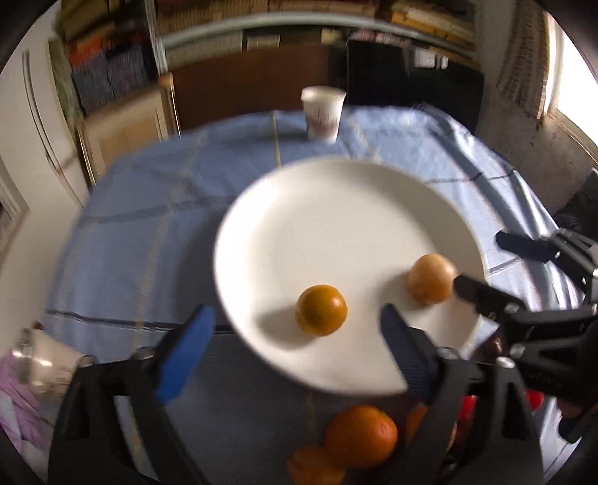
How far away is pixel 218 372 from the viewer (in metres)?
0.158

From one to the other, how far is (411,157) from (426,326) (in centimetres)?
29.7

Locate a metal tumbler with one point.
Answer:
(37, 365)

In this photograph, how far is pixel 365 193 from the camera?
26.6 cm

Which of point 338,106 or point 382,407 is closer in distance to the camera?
point 382,407

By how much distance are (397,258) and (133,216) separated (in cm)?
35.0

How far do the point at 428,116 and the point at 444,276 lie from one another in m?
0.531

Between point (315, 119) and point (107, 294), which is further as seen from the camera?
point (315, 119)

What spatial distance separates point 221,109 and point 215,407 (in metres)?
1.202

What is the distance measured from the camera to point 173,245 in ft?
0.787

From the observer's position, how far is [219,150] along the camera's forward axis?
37.0cm

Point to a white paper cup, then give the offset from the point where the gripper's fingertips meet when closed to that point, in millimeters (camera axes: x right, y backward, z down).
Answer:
(323, 112), offset (44, -190, -247)

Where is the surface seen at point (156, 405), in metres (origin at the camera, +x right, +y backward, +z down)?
(-0.039, -0.044, 0.045)

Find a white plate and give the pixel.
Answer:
(336,224)

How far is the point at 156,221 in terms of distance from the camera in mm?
266

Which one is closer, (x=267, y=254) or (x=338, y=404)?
(x=338, y=404)

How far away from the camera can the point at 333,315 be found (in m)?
0.146

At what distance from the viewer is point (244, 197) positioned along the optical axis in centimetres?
22.8

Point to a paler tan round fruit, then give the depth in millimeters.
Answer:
(429, 283), 163 millimeters

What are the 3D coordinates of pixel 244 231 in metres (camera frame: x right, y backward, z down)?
(-0.049, -0.216, -0.014)

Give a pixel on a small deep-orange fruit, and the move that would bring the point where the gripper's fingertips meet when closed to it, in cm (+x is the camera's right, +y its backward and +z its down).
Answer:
(321, 309), offset (1.7, -1.6, 0.7)

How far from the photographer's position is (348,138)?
1.228 ft
